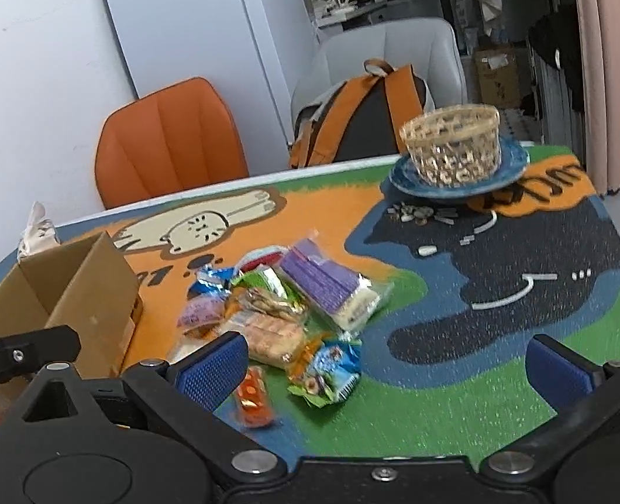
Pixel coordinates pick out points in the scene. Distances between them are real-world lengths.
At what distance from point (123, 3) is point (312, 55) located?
2.336 ft

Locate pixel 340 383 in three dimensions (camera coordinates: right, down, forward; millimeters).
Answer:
(19, 88, 284)

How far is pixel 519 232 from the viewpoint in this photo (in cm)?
37.8

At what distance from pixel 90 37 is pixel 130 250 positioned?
977 mm

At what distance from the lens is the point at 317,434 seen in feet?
0.899

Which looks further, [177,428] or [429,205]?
[429,205]

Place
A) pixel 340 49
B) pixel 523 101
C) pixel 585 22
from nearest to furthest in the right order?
pixel 340 49, pixel 585 22, pixel 523 101

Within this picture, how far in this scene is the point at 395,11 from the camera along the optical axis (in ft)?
9.502

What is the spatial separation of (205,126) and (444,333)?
1085mm

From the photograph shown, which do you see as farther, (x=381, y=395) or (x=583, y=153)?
(x=583, y=153)

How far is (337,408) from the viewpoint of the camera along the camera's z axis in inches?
11.32

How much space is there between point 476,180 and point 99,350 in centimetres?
41.1

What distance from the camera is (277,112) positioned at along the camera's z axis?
50.30 inches

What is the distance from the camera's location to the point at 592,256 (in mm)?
316

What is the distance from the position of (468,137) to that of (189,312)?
1.035 ft

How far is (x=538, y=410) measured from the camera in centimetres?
22.8

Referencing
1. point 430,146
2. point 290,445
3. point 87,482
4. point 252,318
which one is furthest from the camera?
point 430,146

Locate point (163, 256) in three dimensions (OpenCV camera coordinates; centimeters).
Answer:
(-20.3, 0.8, 57.9)

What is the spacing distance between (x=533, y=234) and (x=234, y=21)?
1.106 meters

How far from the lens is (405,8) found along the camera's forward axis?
9.412 ft

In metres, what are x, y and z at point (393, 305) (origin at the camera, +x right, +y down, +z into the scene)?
(0.069, 0.044, 0.356)

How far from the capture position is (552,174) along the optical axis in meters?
0.445

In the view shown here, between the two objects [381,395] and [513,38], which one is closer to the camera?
[381,395]
